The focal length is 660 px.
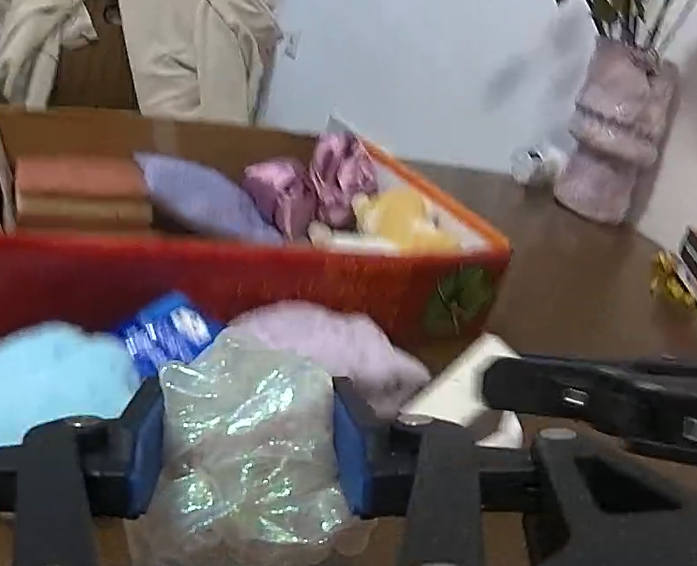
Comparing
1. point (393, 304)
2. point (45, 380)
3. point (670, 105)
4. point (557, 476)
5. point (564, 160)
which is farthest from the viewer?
point (564, 160)

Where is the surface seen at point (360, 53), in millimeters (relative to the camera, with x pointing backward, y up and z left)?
(-1617, 588, -40)

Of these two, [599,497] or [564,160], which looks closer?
[599,497]

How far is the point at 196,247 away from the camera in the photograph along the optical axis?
315 mm

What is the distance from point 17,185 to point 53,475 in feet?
1.277

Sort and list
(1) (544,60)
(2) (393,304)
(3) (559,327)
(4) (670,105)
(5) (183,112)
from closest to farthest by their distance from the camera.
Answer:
(2) (393,304) → (3) (559,327) → (4) (670,105) → (1) (544,60) → (5) (183,112)

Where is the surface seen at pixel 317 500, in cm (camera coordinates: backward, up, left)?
(-12.4, -4.3, 0.5)

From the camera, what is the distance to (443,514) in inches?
3.13

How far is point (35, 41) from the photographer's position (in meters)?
0.994

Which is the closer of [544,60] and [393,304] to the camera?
[393,304]

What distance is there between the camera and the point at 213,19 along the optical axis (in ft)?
3.729

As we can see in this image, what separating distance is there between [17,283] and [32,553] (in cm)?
24.8

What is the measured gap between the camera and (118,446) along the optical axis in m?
0.100

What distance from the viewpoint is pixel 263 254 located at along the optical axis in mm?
332

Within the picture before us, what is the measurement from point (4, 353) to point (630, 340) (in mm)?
483

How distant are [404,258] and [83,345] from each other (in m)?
0.193

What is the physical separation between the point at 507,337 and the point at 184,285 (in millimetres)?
256

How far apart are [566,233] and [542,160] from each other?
0.186 meters

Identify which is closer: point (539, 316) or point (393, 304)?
point (393, 304)

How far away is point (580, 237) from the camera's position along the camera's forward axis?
768mm

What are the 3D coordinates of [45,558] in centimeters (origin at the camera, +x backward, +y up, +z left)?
(-6.2, -3.1, 3.2)

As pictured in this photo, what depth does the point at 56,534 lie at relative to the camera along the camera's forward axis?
6.6 centimetres

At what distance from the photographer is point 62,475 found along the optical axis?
0.263 ft
